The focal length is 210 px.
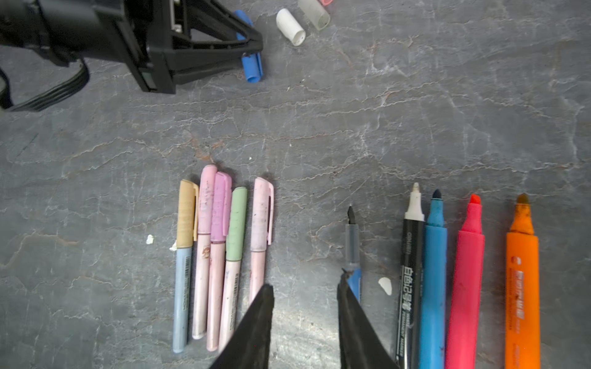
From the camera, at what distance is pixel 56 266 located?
22.2 centimetres

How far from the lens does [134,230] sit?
0.210m

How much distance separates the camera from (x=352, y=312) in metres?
0.075

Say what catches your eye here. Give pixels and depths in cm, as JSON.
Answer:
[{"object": "thin uncapped blue pen", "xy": [352, 242], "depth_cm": 16.7}]

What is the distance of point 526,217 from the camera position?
0.460 ft

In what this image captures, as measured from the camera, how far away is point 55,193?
23.8cm

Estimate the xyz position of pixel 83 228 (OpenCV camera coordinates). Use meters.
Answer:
(-0.232, 0.049, 0.223)

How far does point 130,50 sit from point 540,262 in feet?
1.015

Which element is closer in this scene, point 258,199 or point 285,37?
point 258,199

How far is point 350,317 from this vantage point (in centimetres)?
7.4

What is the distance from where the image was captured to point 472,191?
0.520 feet

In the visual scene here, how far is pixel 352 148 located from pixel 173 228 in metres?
0.184

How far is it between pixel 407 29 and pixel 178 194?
10.22 inches

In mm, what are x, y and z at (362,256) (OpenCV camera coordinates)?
(49, 57, 166)

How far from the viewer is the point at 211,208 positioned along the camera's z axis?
186 millimetres

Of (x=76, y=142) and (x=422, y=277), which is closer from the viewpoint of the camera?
(x=422, y=277)

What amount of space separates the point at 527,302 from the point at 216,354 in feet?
0.749
